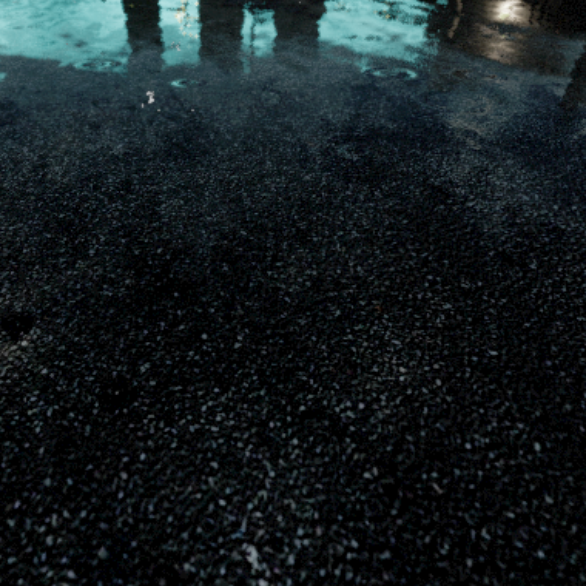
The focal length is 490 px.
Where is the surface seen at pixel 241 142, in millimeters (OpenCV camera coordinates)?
(-185, -536, 1684)

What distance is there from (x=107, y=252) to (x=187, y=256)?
0.20m

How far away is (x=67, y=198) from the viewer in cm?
132

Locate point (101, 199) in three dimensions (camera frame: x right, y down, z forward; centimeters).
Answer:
(-55, -26, 133)

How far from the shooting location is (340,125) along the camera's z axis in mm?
1852

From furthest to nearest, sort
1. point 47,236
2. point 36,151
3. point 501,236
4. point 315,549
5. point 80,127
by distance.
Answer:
point 80,127 > point 36,151 > point 501,236 > point 47,236 > point 315,549

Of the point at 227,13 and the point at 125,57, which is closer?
the point at 125,57

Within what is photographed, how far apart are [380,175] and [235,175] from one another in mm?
450

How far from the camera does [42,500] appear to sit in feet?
2.29

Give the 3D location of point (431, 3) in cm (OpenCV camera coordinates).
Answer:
(126, -264, 433)

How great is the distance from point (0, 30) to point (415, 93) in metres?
2.94

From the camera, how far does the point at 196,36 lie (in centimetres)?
305

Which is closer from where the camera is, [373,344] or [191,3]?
[373,344]

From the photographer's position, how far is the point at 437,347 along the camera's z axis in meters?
0.98

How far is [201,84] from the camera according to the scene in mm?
2211

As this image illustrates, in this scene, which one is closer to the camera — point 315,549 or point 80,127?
point 315,549

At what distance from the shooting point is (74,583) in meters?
0.63

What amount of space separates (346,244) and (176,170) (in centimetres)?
62

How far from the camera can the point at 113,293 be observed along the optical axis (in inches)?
40.5

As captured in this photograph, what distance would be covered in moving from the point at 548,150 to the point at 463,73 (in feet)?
3.20

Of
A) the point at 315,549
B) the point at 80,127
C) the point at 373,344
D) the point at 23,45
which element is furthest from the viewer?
the point at 23,45

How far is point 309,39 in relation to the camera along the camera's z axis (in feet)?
9.98

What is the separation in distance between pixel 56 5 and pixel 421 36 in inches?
128
